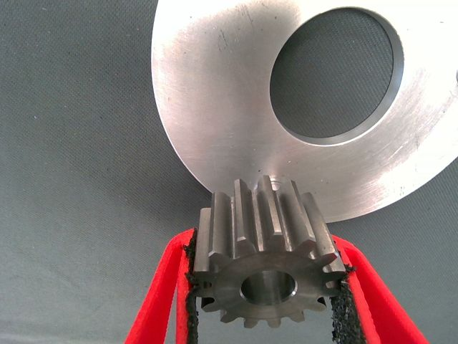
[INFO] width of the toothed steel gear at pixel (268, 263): 0.037 m
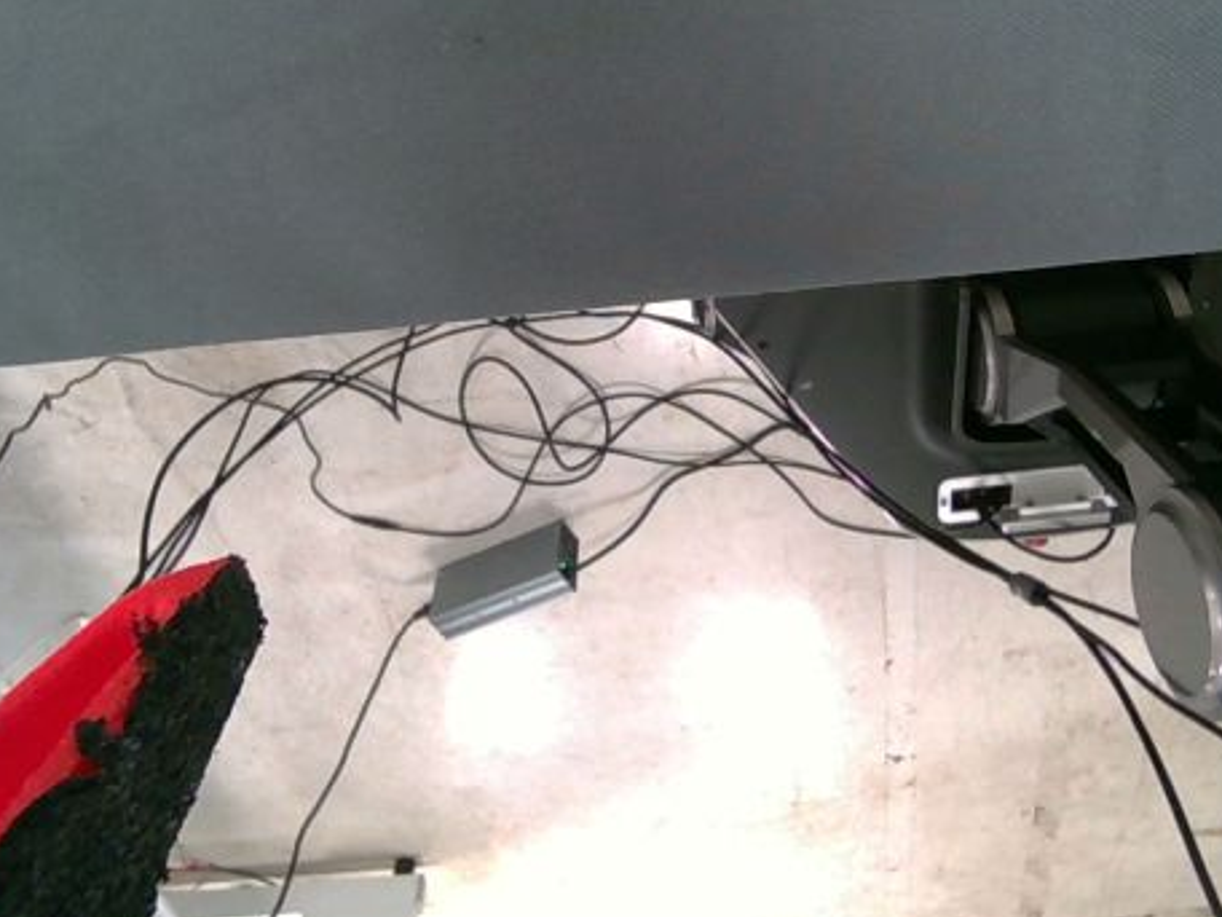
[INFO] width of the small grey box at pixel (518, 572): 0.104 m
